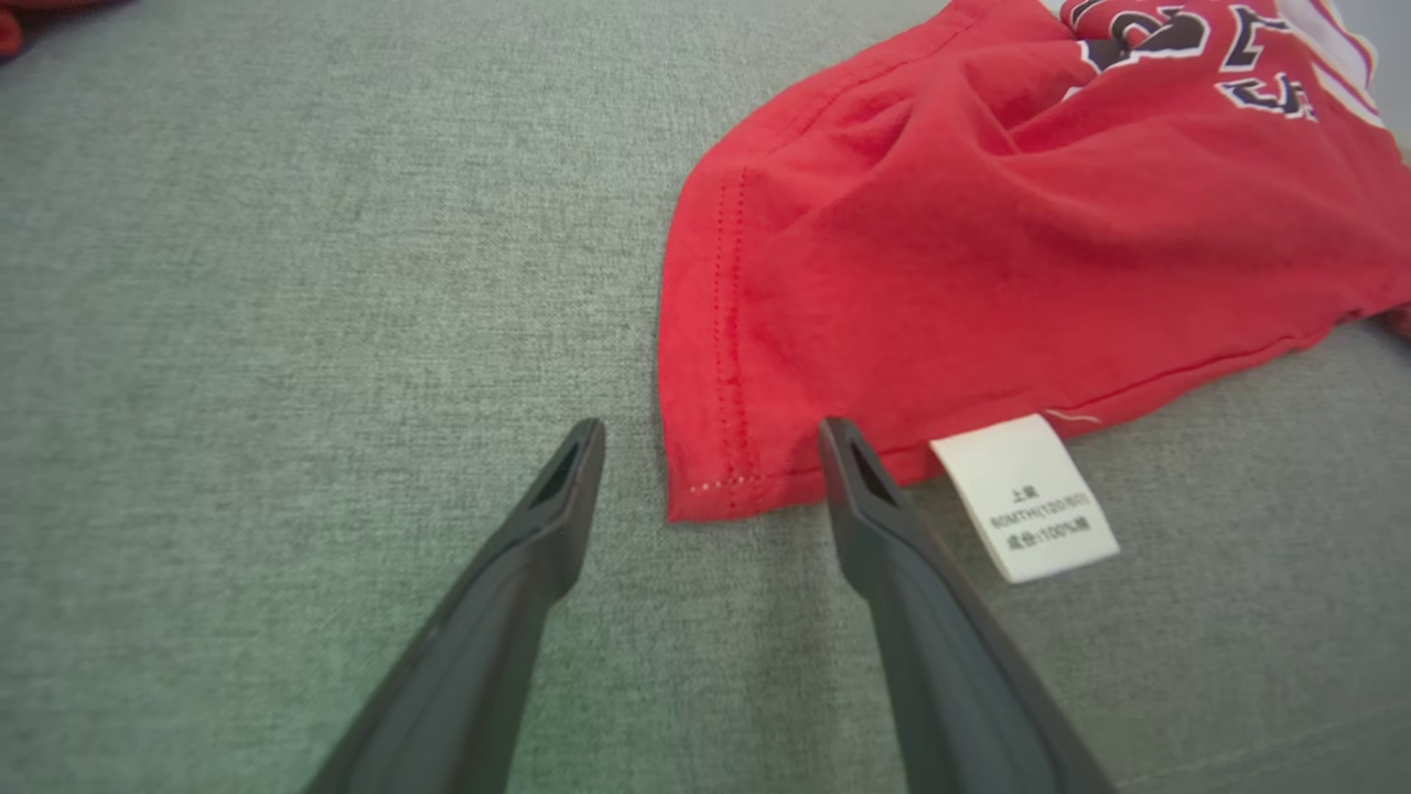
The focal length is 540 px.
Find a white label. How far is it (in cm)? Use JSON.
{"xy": [1026, 494], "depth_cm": 10.0}
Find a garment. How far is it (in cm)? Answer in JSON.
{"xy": [1061, 211], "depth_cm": 12.3}
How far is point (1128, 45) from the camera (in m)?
0.184
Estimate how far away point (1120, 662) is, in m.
0.099
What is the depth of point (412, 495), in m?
0.093
